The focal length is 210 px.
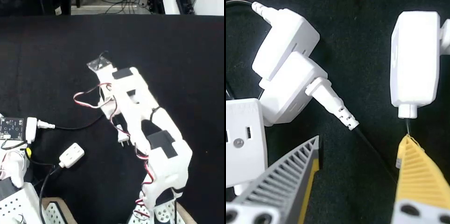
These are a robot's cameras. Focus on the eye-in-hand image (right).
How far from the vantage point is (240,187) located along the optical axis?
12.2 cm

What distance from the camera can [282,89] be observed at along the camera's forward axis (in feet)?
0.441

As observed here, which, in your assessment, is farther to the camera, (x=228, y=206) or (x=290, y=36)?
(x=290, y=36)

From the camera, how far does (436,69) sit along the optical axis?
10.4cm

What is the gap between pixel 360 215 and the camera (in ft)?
0.450

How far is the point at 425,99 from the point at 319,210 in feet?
0.329

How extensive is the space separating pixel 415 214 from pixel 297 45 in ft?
0.391

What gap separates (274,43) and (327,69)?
40mm

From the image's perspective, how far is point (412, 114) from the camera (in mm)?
112

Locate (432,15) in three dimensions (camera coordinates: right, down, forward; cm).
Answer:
(4.7, -4.9, 10.8)

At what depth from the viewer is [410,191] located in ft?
0.294

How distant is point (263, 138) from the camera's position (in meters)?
0.126

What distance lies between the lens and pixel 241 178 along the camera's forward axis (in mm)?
119

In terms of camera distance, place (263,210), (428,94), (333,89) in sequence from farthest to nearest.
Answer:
(333,89), (428,94), (263,210)

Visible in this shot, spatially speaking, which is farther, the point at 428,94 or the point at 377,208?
the point at 377,208

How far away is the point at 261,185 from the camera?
8.7 centimetres

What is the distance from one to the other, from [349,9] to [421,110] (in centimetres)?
8.9

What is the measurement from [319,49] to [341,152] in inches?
3.08

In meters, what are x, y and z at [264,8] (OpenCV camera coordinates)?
(-0.054, -0.077, 0.155)

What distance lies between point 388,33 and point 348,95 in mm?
50

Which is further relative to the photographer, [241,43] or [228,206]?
[241,43]

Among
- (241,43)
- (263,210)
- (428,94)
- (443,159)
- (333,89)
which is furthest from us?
(241,43)

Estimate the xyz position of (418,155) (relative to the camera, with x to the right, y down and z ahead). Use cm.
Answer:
(4.1, 2.2, 10.9)
